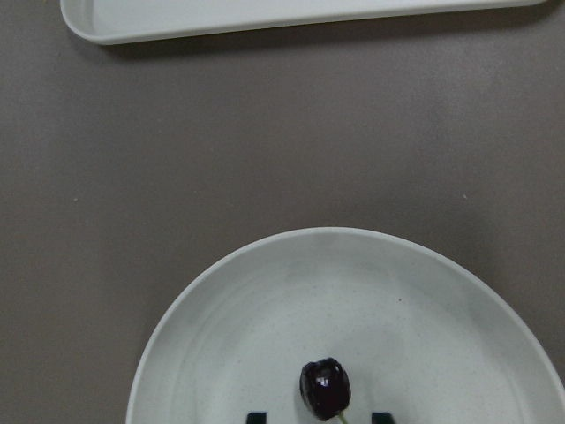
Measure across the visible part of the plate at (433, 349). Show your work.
Physical size ≈ 16.7 cm
Edges: (157, 325), (525, 325)
Apparent size = 525 - 157 = 368 px
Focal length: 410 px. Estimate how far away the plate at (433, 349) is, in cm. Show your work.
Depth = focal length × physical size / apparent size = 410 × 16.7 / 368 = 18.6 cm
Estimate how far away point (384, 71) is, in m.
0.227
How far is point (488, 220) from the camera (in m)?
0.206
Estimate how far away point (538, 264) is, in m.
0.199
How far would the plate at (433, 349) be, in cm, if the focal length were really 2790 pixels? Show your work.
Depth = focal length × physical size / apparent size = 2790 × 16.7 / 368 = 126.6 cm
